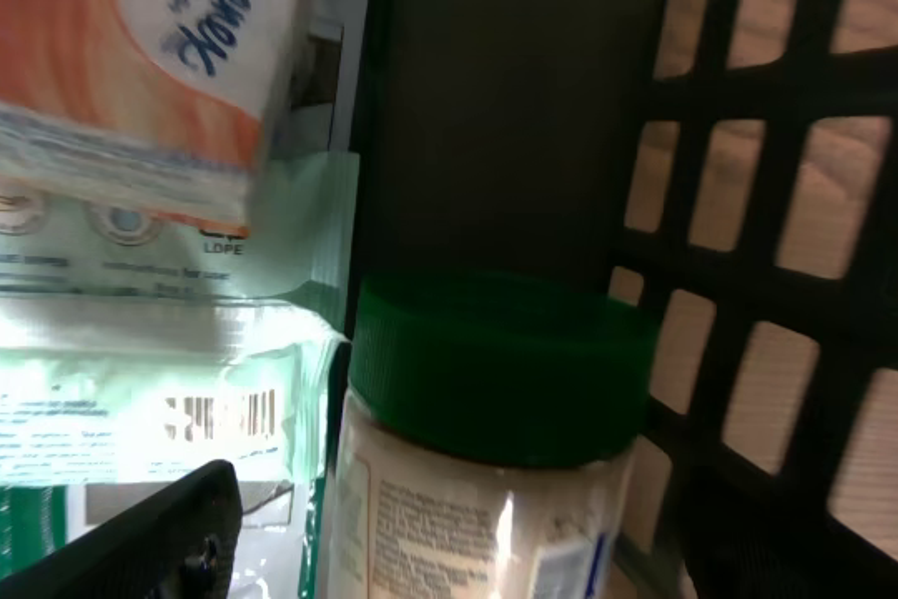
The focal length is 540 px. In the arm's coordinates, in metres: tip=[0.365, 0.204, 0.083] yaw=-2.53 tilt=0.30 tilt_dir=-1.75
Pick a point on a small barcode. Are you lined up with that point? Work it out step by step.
Small barcode: pixel (562, 568)
Where the gripper would land: (447, 485)
Gap right in the picture ≈ 0.023 m
Gap up in the picture ≈ -0.020 m
Picture right, in the arm's axes = (cos(yaw), sin(yaw)) = (cos(-2.53), sin(-2.53)) = (-0.819, -0.574)
Picture up, in the arm's axes = (-sin(yaw), cos(yaw)) = (0.574, -0.819)
Move = gap right × picture right + gap up × picture up = 0.023 × (-0.819, -0.574) + (-0.020) × (0.574, -0.819) = (-0.030, 0.003) m
New position = tip + move = (0.365, 0.204) + (-0.030, 0.003) = (0.335, 0.207) m
Distance to move = √((-0.030)² + 0.003²) = 0.030 m
Lined up (within 0.02 m)? 0.030 ≥ 0.02, so no
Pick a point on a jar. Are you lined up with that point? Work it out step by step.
Jar: pixel (496, 400)
Where the gripper would land: (447, 485)
Gap right in the picture ≈ 0.009 m
Gap up in the picture ≈ 0.016 m
Picture right, in the arm's axes = (cos(yaw), sin(yaw)) = (cos(-2.53), sin(-2.53)) = (-0.819, -0.574)
Picture up, in the arm's axes = (-sin(yaw), cos(yaw)) = (0.574, -0.819)
Move = gap right × picture right + gap up × picture up = 0.009 × (-0.819, -0.574) + 0.016 × (0.574, -0.819) = (0.002, -0.018) m
New position = tip + move = (0.365, 0.204) + (0.002, -0.018) = (0.367, 0.186) m
Distance to move = √(0.002² + (-0.018)²) = 0.018 m
Lined up (within 0.02 m)? 0.018 < 0.02, so yes
